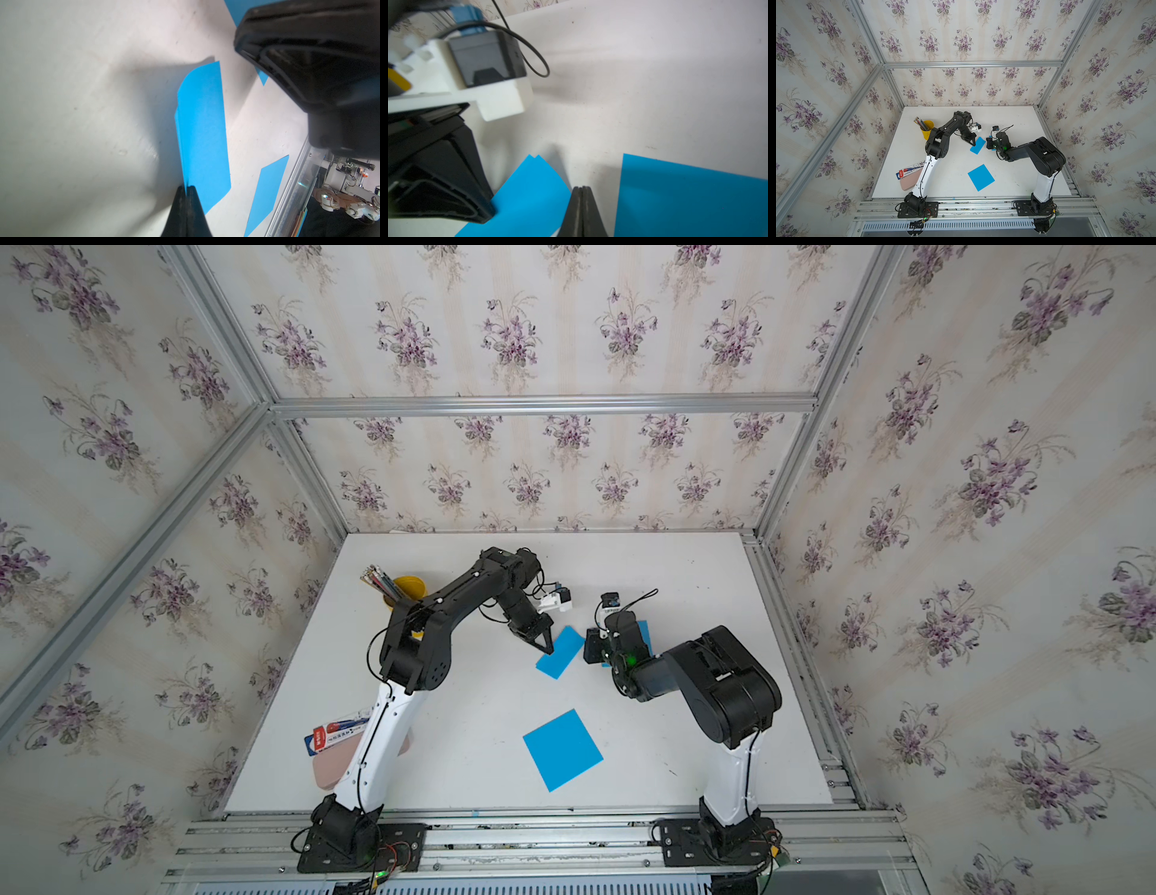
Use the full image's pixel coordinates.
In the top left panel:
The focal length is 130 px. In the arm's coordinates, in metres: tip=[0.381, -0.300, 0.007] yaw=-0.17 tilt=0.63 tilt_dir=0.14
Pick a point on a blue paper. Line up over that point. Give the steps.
Blue paper: pixel (203, 133)
Going straight down, the gripper lands at: (185, 189)
Offset right in the image ≈ 0.015 m
Offset up in the image ≈ 0.038 m
Image right, in the arm's axes = (cos(yaw), sin(yaw)) = (cos(-0.17), sin(-0.17)) = (0.986, -0.169)
Image up, in the arm's axes = (-sin(yaw), cos(yaw)) = (0.169, 0.986)
Move = offset right × image right + offset up × image up = 0.015 × (0.986, -0.169) + 0.038 × (0.169, 0.986) = (0.021, 0.035) m
Goal = tip + move = (0.381, -0.300) + (0.021, 0.035) = (0.402, -0.265) m
Distance to move = √(0.021² + 0.035²) = 0.041 m
Lined up to begin with (within 0.02 m)? 0.041 ≥ 0.02, so no
